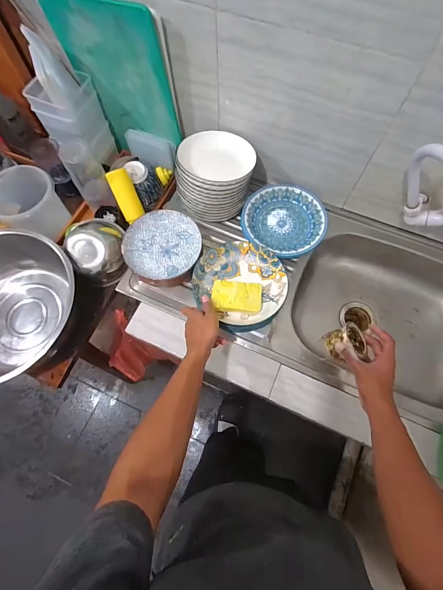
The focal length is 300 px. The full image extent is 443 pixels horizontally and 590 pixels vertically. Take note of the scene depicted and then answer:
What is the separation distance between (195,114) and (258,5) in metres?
0.287

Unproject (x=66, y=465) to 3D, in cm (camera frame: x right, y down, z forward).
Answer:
(-70.9, 78.1, 135.6)

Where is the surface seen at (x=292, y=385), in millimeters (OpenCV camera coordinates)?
(164, 211, 687)

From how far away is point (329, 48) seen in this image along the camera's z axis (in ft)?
1.784

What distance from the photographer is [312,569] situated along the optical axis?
329 millimetres

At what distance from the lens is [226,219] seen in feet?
2.752

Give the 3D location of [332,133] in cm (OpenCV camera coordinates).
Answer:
(25.7, -37.3, 68.4)

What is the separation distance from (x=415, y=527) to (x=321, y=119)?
2.462 ft

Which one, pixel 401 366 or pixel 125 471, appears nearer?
pixel 125 471

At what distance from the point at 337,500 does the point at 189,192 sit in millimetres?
1287

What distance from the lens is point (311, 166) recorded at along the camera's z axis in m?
0.786

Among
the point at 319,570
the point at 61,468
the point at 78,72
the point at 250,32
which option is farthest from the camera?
the point at 61,468

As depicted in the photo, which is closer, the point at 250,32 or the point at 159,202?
the point at 250,32

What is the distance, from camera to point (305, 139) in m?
0.728

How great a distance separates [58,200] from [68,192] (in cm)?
9.8

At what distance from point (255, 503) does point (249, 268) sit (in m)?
0.488

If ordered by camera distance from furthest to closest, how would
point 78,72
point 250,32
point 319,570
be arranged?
point 78,72
point 250,32
point 319,570

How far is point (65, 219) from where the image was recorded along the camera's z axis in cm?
90.8

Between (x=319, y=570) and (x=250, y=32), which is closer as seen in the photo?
(x=319, y=570)

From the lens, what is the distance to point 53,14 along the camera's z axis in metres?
0.658

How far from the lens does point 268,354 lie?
0.718 metres

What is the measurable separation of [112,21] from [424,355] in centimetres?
110.4

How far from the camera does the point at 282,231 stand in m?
0.824
